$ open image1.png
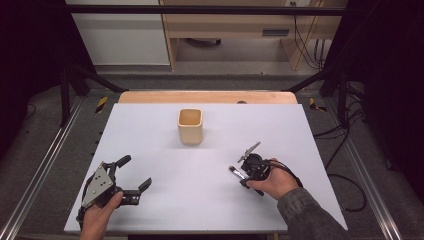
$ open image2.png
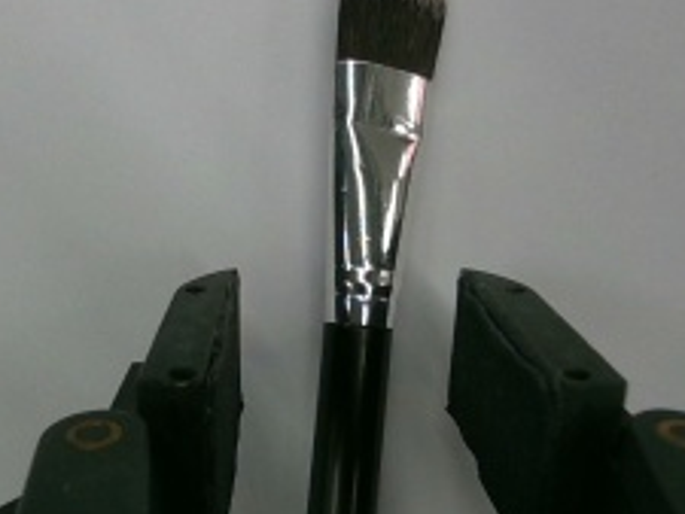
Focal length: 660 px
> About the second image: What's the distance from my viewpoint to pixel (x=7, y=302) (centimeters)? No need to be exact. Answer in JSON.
{"value_cm": 12}
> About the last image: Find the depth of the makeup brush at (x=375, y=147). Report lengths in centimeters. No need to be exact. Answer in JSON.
{"value_cm": 12}
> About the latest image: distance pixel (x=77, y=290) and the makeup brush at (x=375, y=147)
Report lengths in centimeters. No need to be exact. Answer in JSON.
{"value_cm": 6}
